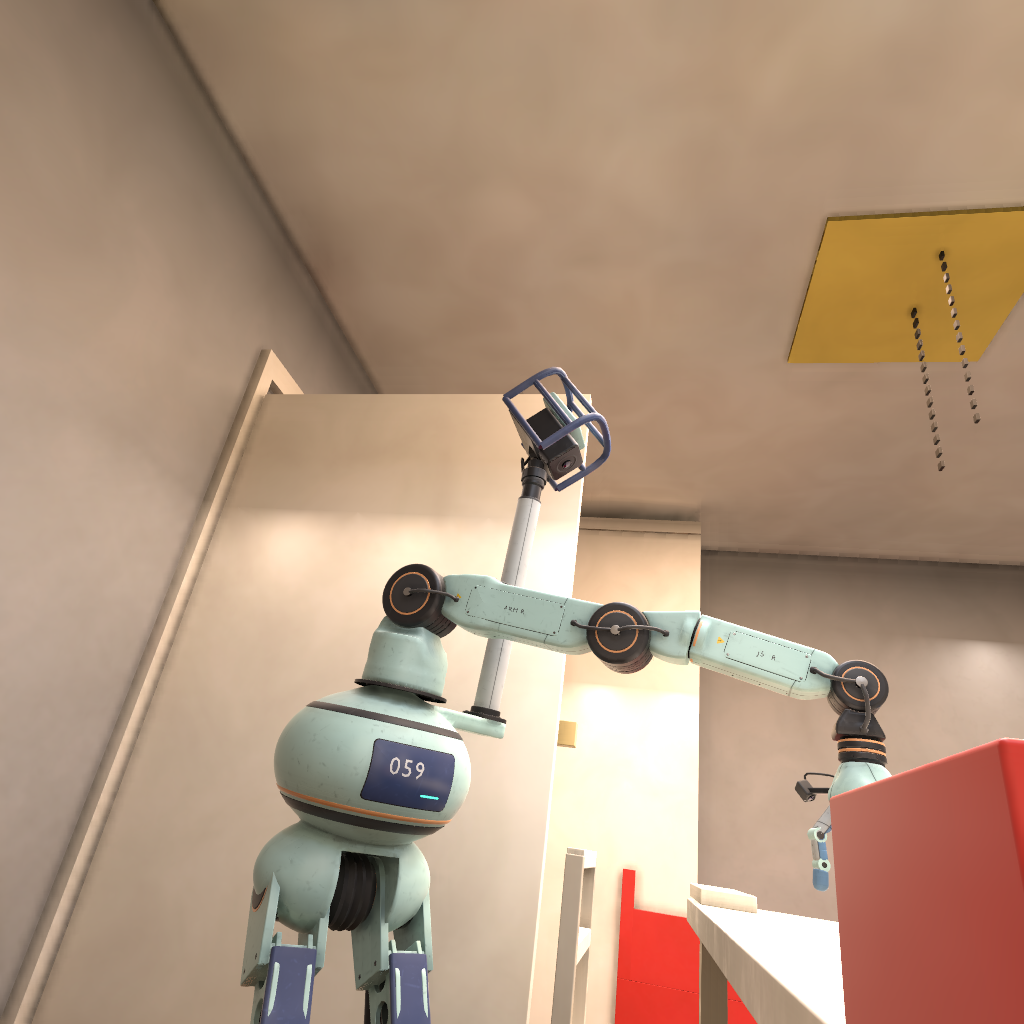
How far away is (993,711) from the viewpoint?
3.73 meters

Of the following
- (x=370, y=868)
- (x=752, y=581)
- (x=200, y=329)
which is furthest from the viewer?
(x=752, y=581)

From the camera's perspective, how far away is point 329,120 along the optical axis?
2.08m

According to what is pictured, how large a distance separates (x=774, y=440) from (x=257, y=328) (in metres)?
2.41

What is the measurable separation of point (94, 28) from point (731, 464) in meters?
3.04

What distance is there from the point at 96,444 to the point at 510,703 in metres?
1.26

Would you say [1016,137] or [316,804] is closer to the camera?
[316,804]

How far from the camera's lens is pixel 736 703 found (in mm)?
3995

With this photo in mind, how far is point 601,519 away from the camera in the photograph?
13.396 feet

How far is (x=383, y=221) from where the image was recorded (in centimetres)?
239.6

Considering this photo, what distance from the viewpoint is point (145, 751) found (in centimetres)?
179.0

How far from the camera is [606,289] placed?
2540 millimetres

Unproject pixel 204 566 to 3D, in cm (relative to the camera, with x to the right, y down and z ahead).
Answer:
(-95.1, 16.9, 203.7)

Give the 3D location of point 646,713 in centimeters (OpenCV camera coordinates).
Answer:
(72.0, 107.8, 352.5)

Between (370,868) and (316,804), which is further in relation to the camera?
(370,868)

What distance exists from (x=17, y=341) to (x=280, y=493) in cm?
80.0

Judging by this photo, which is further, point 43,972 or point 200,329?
point 200,329

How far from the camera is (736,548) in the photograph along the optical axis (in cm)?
440.1

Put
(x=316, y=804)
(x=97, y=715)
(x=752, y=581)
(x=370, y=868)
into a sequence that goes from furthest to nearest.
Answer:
1. (x=752, y=581)
2. (x=97, y=715)
3. (x=370, y=868)
4. (x=316, y=804)

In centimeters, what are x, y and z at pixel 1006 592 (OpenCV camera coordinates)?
(301.3, 49.0, 401.3)

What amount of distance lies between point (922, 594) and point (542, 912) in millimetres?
2939

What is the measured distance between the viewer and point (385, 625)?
118.3 cm

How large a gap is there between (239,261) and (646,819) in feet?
10.04
